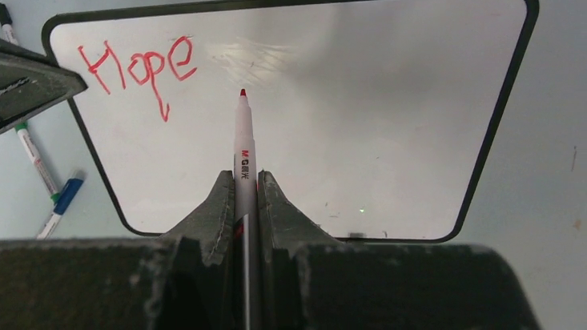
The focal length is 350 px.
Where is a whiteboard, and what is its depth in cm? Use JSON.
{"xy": [373, 70], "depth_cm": 21.7}
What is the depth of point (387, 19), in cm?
20.1
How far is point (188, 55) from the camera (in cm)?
22.1
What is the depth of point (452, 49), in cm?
20.4
